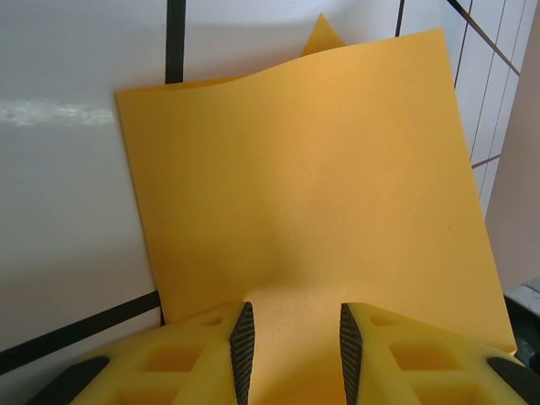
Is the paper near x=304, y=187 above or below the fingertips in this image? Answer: above
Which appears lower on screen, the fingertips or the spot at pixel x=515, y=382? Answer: the spot at pixel x=515, y=382
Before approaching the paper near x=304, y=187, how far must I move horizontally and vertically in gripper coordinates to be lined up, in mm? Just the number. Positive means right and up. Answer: [2, 28]
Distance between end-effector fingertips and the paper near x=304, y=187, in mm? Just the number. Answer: 35
